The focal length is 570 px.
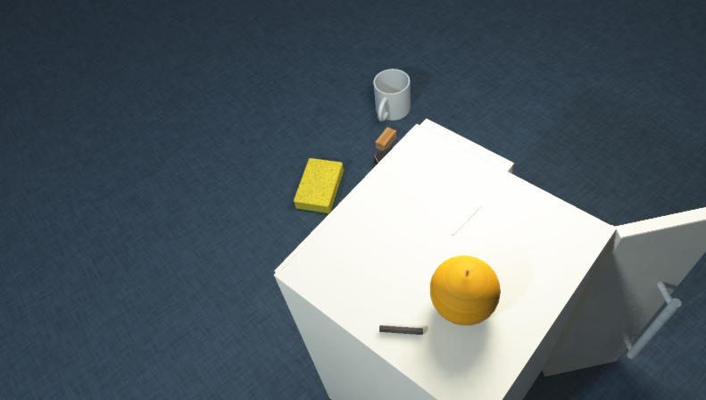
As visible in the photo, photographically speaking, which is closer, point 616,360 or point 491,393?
point 491,393

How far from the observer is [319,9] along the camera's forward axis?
4.930 feet

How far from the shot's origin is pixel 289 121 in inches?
50.29

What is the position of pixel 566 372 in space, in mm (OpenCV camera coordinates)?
(338, 274, 903)

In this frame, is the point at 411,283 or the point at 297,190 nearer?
the point at 411,283

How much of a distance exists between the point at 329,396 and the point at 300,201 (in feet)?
1.236

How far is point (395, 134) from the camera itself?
1.209 meters

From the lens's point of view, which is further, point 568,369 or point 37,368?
point 37,368

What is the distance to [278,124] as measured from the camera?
1276 mm

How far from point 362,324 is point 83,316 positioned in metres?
0.729

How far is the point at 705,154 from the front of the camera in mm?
1116

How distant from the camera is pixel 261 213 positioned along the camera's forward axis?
1139 millimetres

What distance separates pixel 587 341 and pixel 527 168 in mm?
432

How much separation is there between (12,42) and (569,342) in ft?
5.195

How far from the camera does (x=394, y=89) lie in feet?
4.183

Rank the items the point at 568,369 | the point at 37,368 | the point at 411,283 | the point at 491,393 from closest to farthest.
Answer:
1. the point at 491,393
2. the point at 411,283
3. the point at 568,369
4. the point at 37,368

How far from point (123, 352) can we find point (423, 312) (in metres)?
0.681

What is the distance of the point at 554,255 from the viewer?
0.551m

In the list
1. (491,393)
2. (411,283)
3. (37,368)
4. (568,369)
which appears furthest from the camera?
(37,368)

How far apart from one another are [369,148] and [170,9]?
2.534 ft

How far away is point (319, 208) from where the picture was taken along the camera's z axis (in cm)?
110.7

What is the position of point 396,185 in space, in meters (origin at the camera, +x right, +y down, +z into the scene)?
(0.048, -0.016, 0.618)

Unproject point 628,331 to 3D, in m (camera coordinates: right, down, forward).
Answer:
(0.385, 0.184, 0.794)
